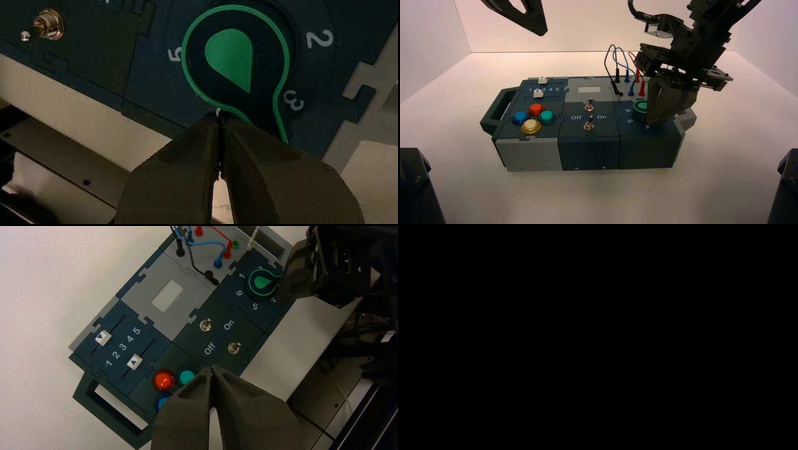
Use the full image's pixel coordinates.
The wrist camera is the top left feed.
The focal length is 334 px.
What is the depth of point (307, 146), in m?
0.149
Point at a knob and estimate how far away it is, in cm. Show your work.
Location: (236, 63)
Endpoints: (182, 66), (289, 71)
Size in pixels = sqrt((289 - 182)^2 + (71 - 66)^2) = 107 px
True size: about 4.1 cm
Depth = focal length * true size / size in pixels = 334 * 4.1 / 107 = 12.8 cm
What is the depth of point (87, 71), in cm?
17.8
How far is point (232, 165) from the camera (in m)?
0.114
